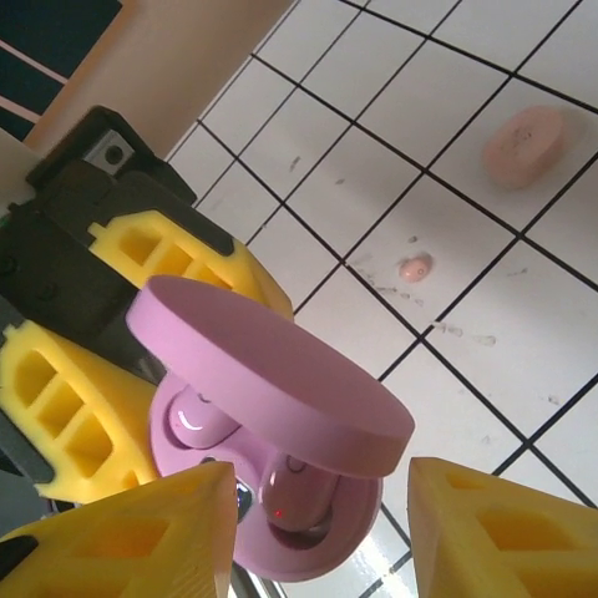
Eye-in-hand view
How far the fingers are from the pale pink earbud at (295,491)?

Estimated at 0.2 in.

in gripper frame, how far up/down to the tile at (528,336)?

The TCP, moving up or down in gripper coordinates to center on the tile at (528,336), needs to go 3.5 in down.

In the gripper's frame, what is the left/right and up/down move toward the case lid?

Needs 0.3 in to the left and 1.1 in up to point at the case lid.

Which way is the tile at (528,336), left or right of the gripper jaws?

From what I can see, right.

